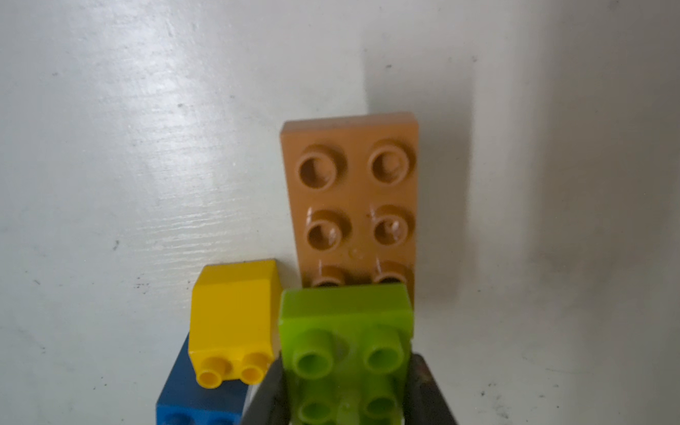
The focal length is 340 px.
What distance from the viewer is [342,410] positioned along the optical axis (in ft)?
0.323

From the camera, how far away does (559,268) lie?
0.168 metres

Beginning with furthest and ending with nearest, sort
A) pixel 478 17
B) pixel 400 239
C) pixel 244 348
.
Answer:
pixel 244 348
pixel 478 17
pixel 400 239

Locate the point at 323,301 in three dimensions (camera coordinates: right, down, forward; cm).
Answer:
(-0.4, 2.0, 8.8)

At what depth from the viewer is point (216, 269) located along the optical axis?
0.150 metres

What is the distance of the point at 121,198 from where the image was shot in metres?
0.136

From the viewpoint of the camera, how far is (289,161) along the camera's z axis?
83mm

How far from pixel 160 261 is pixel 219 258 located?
1.00 inches

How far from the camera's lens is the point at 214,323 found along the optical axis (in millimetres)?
137

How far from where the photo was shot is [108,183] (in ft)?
0.436

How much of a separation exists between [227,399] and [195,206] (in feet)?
0.235

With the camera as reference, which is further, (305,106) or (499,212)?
(499,212)

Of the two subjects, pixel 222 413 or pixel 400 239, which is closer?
pixel 400 239

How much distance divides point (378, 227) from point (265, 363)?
0.077 meters

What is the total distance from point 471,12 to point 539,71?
0.034m

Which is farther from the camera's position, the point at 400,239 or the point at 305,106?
the point at 305,106

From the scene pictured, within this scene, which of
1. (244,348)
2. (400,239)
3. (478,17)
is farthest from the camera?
(244,348)

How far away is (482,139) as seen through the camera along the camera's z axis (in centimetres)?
13.4

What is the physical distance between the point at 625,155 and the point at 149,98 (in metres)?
0.187

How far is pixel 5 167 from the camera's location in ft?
0.417

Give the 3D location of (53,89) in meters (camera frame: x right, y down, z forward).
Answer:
(-0.099, -0.040, 0.115)

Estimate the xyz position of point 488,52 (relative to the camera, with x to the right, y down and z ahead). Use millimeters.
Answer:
(52, -53, 119)

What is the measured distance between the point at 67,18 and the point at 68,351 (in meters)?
0.145
